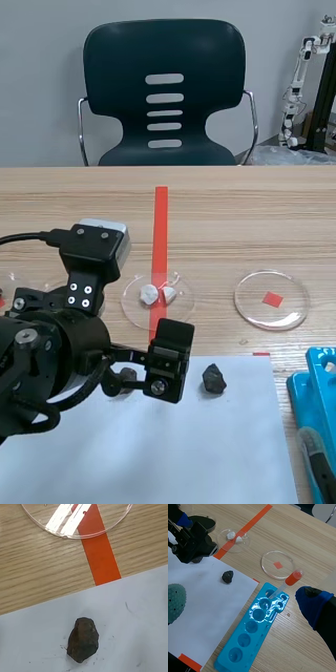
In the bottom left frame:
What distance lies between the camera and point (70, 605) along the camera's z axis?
165 mm

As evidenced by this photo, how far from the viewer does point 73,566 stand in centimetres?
16.9

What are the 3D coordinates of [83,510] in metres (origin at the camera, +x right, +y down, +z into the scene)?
(-0.001, -0.058, 0.175)

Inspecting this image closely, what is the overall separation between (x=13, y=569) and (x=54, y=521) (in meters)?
0.046

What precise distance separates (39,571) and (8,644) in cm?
5.6

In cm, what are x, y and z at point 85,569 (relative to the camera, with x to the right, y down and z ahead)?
(0.1, -1.4, 17.0)

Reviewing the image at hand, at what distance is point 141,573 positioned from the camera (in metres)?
0.177

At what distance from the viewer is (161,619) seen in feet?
0.574

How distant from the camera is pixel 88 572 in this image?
17.1cm

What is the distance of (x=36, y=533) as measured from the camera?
0.551 ft

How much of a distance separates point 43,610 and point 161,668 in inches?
3.73

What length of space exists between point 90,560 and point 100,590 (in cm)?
2.3

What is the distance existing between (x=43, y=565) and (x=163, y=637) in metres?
0.102

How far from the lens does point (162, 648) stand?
0.567ft

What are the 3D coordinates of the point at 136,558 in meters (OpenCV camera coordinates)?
(0.039, -0.022, 0.178)

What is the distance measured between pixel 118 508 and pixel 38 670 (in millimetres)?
133

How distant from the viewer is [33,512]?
16.9cm

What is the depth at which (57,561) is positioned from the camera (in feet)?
0.551
